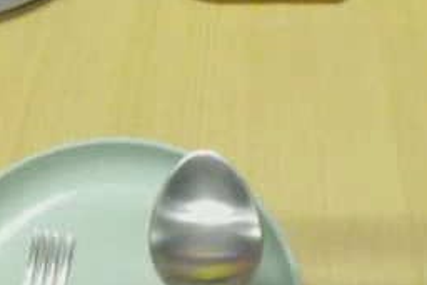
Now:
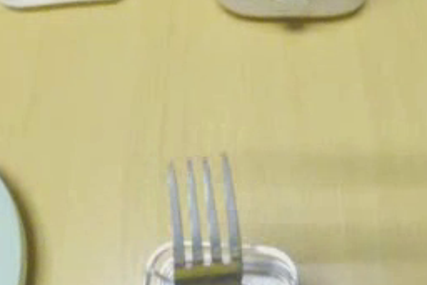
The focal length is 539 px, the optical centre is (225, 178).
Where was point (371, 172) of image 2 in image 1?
out of view
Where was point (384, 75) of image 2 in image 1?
out of view
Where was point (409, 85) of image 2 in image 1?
out of view
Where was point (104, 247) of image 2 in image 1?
out of view
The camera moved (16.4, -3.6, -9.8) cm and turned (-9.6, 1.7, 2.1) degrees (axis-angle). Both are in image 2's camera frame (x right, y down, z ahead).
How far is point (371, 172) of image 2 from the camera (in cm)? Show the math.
Same point in image 1: out of view, so can't triangulate
Depth by eye ≈ 36.9 cm
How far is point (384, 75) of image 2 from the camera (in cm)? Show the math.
Same point in image 1: out of view, so can't triangulate
Depth by eye ≈ 39.8 cm
